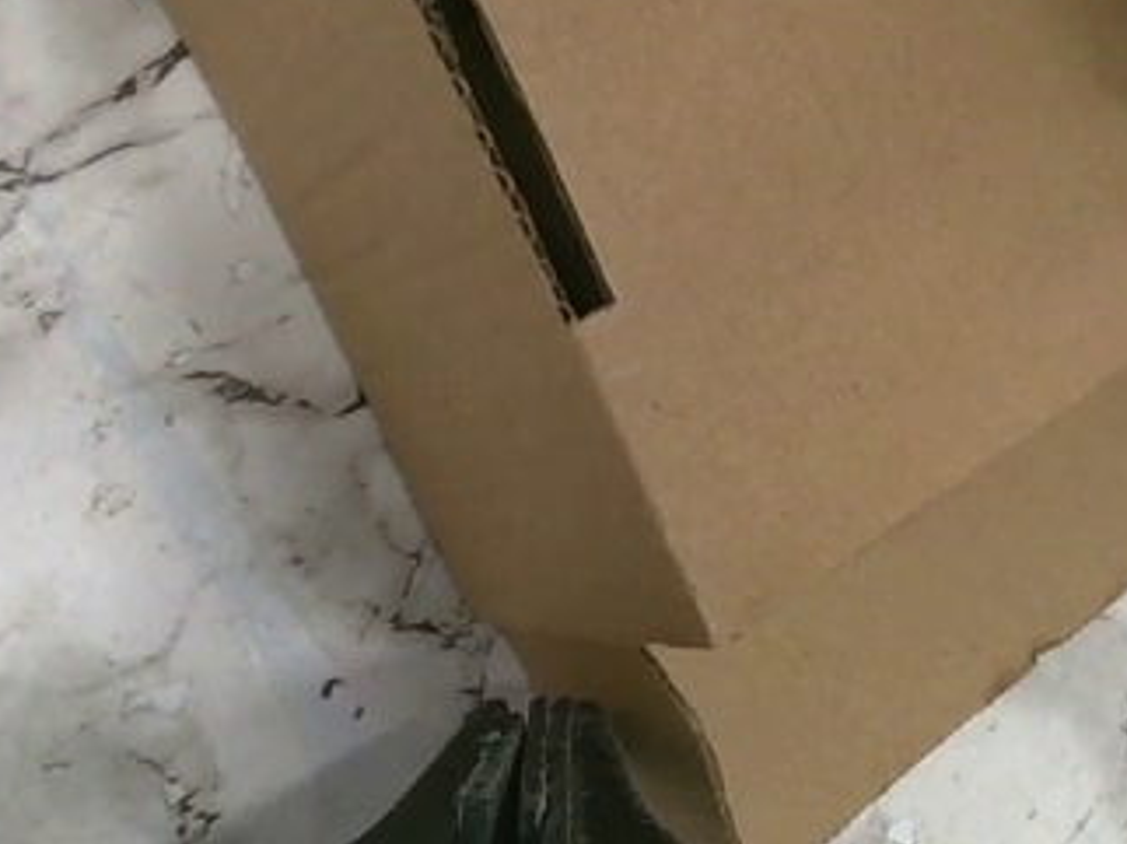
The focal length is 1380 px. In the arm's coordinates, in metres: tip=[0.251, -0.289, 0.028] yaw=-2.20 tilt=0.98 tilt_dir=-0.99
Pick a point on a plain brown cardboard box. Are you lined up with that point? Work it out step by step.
Plain brown cardboard box: at (908, 173)
Where the gripper would land if lowered straight down: (470, 715)
Gap right in the image ~ 0.021 m
Gap up in the image ~ 0.054 m
Image right, in the arm's axes = (cos(yaw), sin(yaw)) = (cos(-2.20), sin(-2.20)) = (-0.589, -0.808)
Image up, in the arm's axes = (-sin(yaw), cos(yaw)) = (0.808, -0.589)
Move = gap right * image right + gap up * image up = 0.021 * (-0.589, -0.808) + 0.054 * (0.808, -0.589) = (0.031, -0.049) m
Target = tip + move = (0.251, -0.289) + (0.031, -0.049) = (0.282, -0.338) m
Length of the move = sqrt(0.031**2 + (-0.049)**2) = 0.058 m
Lined up (within 0.02 m)? 0.058 >= 0.02, so no
